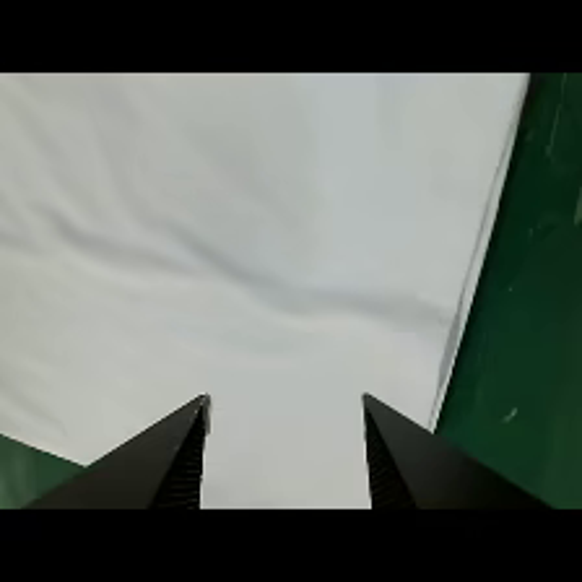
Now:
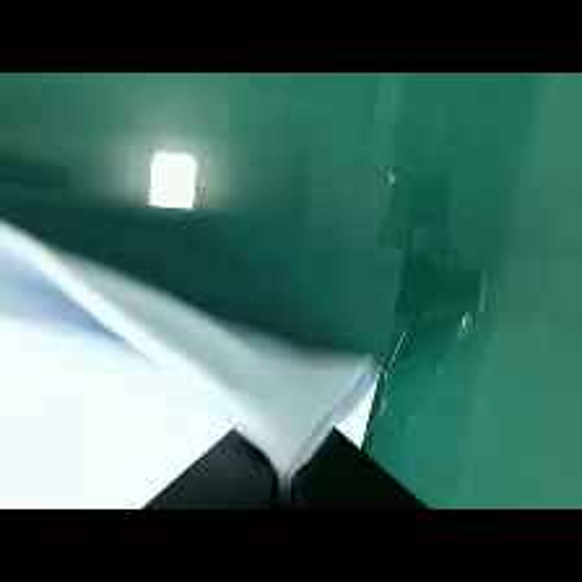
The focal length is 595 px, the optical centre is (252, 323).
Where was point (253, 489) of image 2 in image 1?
on the gripper
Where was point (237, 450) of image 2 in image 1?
on the gripper
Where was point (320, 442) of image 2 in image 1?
on the gripper
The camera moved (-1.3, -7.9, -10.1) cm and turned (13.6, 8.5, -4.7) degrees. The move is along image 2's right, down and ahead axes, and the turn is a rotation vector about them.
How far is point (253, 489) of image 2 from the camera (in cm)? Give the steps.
Match in image 1: it moves with the camera, so can't triangulate
Depth by eye: about 13.3 cm
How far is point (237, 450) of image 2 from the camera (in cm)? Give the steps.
Match in image 1: it moves with the camera, so can't triangulate
Depth by eye: about 15.3 cm
